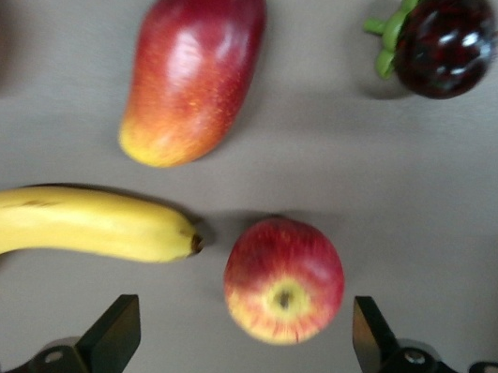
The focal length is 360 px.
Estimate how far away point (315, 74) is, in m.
0.24
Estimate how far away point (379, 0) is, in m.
0.23
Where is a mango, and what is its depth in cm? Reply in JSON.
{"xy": [194, 64], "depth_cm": 18.6}
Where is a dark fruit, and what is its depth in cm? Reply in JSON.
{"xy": [445, 27], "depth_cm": 19.0}
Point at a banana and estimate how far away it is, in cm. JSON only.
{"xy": [69, 222], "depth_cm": 22.3}
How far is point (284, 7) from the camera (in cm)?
23.3
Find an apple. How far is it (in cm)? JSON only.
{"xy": [283, 279], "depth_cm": 20.4}
